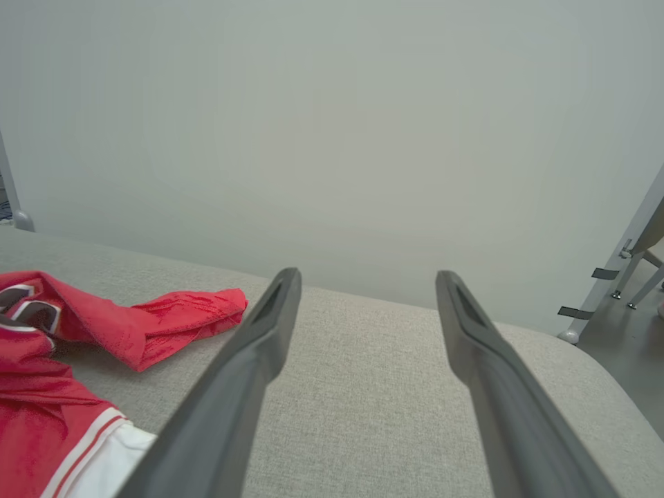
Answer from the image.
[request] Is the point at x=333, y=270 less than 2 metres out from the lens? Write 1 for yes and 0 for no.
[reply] 1
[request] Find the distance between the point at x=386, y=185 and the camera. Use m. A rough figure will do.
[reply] Maybe 0.58 metres.
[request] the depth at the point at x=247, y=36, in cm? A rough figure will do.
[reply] Roughly 52 centimetres.
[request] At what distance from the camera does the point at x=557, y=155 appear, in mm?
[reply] The camera is 507 millimetres from the point at x=557, y=155.
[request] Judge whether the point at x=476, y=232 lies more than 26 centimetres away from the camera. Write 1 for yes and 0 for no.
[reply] 1
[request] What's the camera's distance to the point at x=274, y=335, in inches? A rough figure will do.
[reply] It's roughly 3 inches from the lens.
